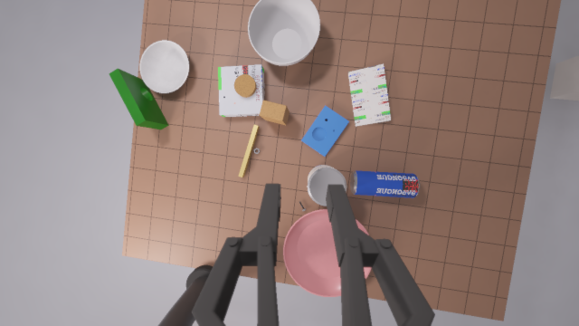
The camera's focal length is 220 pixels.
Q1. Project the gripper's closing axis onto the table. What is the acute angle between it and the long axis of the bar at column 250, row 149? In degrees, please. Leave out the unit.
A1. 73

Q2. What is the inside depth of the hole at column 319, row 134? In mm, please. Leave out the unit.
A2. 5

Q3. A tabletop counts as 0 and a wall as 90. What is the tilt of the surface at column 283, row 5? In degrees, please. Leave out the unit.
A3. 63

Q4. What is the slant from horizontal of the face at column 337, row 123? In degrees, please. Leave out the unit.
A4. 0

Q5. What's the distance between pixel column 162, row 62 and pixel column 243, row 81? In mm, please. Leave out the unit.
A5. 226

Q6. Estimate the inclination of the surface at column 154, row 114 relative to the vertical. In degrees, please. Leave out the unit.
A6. 0

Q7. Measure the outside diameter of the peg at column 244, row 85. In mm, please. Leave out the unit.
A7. 48

